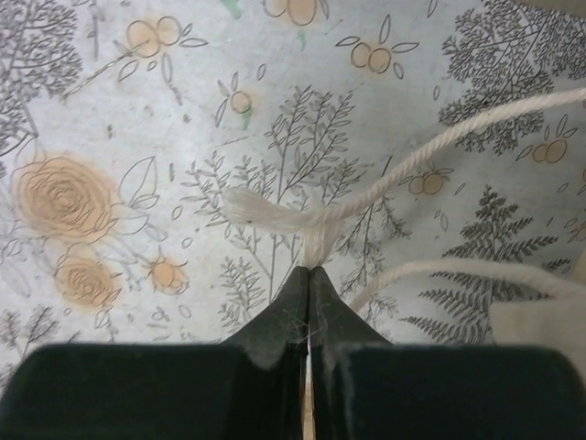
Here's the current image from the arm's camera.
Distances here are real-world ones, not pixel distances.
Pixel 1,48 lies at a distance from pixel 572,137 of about 24 centimetres.
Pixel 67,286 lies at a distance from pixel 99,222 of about 4 centimetres.
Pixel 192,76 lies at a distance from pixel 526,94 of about 14 centimetres.
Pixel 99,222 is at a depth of 18 centimetres.
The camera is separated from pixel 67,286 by 19 centimetres.
